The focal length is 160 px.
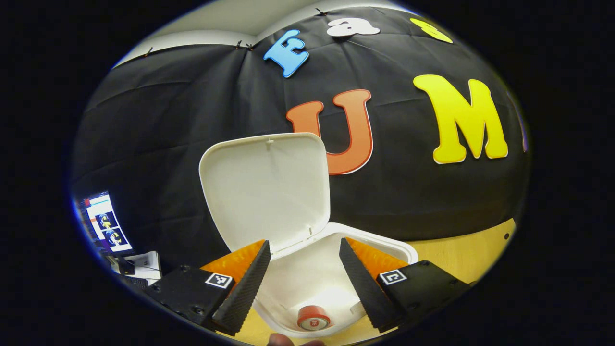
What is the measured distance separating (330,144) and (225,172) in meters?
0.37

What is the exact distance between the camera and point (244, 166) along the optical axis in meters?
0.17

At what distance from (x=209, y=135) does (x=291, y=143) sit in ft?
1.82

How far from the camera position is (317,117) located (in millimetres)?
467

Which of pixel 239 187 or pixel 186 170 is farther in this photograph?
pixel 186 170

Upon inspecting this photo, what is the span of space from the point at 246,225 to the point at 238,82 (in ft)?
2.64

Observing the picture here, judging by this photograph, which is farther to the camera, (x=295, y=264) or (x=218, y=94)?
(x=218, y=94)

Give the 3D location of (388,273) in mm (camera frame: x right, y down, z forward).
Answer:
(49, 64, 64)

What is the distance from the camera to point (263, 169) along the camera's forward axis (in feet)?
0.61

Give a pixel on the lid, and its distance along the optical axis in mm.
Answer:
(266, 185), 191 mm

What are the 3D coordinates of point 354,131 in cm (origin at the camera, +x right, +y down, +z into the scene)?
(14.1, -15.2, 41.8)

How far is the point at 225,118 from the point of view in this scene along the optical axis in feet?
1.93

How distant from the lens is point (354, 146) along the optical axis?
0.43 metres

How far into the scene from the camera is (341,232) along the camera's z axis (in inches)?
9.60

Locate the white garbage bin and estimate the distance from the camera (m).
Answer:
(384,245), 0.175 m

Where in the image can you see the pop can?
(313, 317)

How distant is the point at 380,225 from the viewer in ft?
1.47

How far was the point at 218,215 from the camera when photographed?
15.4 centimetres

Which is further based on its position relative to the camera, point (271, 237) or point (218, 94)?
point (218, 94)

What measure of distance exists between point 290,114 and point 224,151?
1.397 ft
